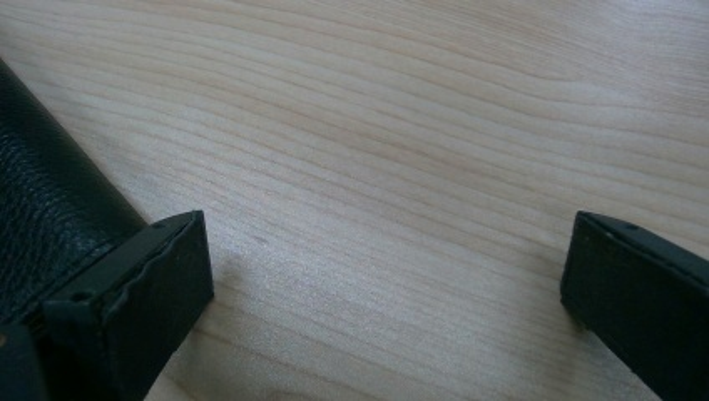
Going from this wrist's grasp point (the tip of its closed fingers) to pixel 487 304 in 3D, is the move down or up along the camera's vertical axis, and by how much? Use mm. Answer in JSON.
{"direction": "down", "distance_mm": 21}

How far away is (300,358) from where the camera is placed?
0.09 m

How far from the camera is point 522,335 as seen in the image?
90mm

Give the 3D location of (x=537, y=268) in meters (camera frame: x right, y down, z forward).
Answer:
(0.050, 0.018, 0.098)

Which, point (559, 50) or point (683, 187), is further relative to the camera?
point (559, 50)

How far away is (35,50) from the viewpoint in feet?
0.45

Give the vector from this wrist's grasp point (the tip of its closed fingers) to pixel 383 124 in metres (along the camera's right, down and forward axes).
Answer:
(0.001, -0.031, 0.008)

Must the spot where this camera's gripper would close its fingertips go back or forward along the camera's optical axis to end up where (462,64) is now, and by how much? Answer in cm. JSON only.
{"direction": "forward", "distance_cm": 2.0}

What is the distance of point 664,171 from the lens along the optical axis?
0.11m

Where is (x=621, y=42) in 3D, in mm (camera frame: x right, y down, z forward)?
(102, -60, 137)

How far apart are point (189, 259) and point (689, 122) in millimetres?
157

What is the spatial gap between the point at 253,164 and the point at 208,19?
0.07m

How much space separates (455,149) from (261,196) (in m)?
0.06

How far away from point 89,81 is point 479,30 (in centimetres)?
14.6

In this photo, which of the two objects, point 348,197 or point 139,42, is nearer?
point 348,197

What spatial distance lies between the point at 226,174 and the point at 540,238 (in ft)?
0.31

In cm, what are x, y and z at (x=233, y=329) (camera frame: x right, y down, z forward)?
(-3.0, 3.3, 9.1)

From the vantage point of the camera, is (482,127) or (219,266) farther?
(482,127)

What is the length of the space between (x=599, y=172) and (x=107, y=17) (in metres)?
0.19

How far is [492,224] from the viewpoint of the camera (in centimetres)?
10.4

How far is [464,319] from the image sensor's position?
9.2 centimetres

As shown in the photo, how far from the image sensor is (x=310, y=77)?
130mm

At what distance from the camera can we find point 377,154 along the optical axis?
115mm

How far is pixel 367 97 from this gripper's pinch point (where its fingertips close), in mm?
44

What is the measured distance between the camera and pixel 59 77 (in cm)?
13.0
